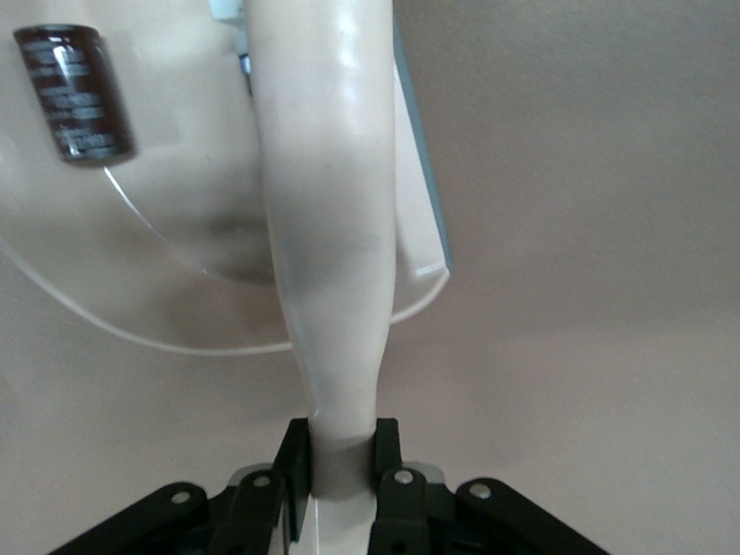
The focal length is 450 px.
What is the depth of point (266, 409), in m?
0.268
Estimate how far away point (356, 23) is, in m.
0.123
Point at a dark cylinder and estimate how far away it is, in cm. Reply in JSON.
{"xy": [65, 58], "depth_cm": 17.7}
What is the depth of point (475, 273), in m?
0.219
